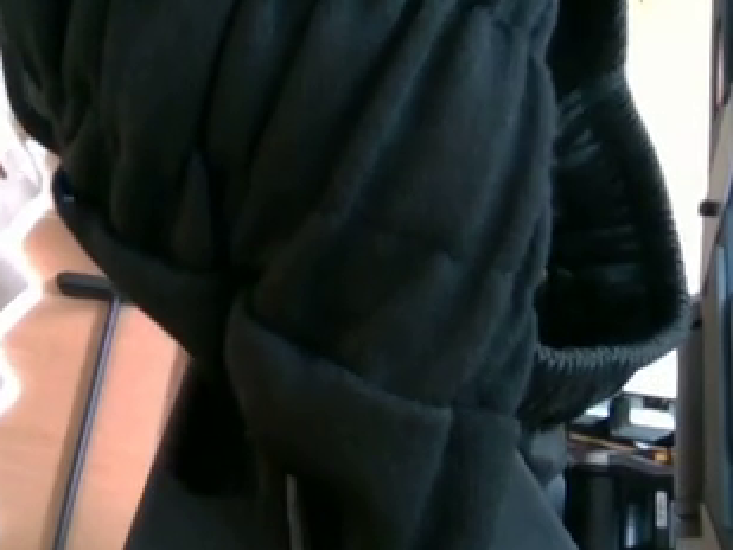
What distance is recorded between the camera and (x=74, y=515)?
1292 millimetres

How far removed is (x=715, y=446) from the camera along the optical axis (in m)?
0.45

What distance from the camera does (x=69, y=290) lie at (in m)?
1.43

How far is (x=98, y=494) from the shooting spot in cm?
130.6

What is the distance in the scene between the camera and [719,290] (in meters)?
0.47

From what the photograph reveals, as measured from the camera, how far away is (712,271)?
1.588 ft
